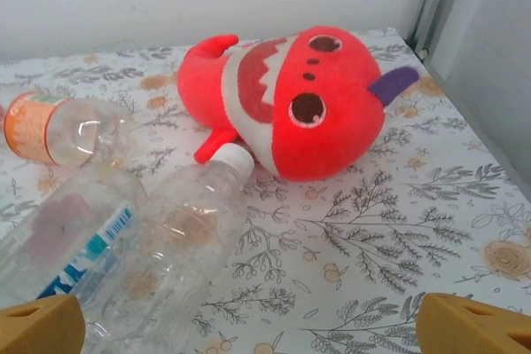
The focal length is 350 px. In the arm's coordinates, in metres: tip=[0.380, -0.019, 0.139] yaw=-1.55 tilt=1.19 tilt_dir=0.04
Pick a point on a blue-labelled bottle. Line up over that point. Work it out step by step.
Blue-labelled bottle: pixel (44, 256)
Where the gripper would land: below the picture
Offset right in the picture ≈ -0.121 m
Offset up in the picture ≈ 0.065 m
Picture right, in the arm's axes = (cos(yaw), sin(yaw)) = (cos(-1.55), sin(-1.55)) = (0.021, -1.000)
Picture up, in the arm's axes = (-sin(yaw), cos(yaw)) = (1.000, 0.021)
Move = offset right × picture right + offset up × picture up = -0.121 × (0.021, -1.000) + 0.065 × (1.000, 0.021) = (0.062, 0.122) m
Goal = tip + move = (0.380, -0.019) + (0.062, 0.122) = (0.442, 0.103) m
Distance to move = √(0.062² + 0.122²) = 0.137 m
Lined up before moving (within 0.02 m)? 0.137 ≥ 0.02, so no
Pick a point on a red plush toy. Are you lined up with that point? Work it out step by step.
Red plush toy: pixel (292, 97)
Where the gripper would land: below the picture
Offset right in the picture ≈ 0.026 m
Offset up in the picture ≈ 0.160 m
Picture right, in the arm's axes = (cos(yaw), sin(yaw)) = (cos(-1.55), sin(-1.55)) = (0.021, -1.000)
Picture up, in the arm's axes = (-sin(yaw), cos(yaw)) = (1.000, 0.021)
Move = offset right × picture right + offset up × picture up = 0.026 × (0.021, -1.000) + 0.160 × (1.000, 0.021) = (0.161, -0.023) m
Goal = tip + move = (0.380, -0.019) + (0.161, -0.023) = (0.541, -0.042) m
Distance to move = √(0.161² + (-0.023)²) = 0.163 m
Lined up (within 0.02 m)? 0.163 ≥ 0.02, so no
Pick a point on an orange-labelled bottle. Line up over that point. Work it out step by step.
Orange-labelled bottle: pixel (53, 128)
Where the gripper would land: below the picture
Offset right in the picture ≈ -0.151 m
Offset up in the picture ≈ 0.169 m
Picture right, in the arm's axes = (cos(yaw), sin(yaw)) = (cos(-1.55), sin(-1.55)) = (0.021, -1.000)
Picture up, in the arm's axes = (-sin(yaw), cos(yaw)) = (1.000, 0.021)
Move = offset right × picture right + offset up × picture up = -0.151 × (0.021, -1.000) + 0.169 × (1.000, 0.021) = (0.166, 0.155) m
Goal = tip + move = (0.380, -0.019) + (0.166, 0.155) = (0.546, 0.136) m
Distance to move = √(0.166² + 0.155²) = 0.227 m
Lined up before moving (within 0.02 m)? 0.227 ≥ 0.02, so no
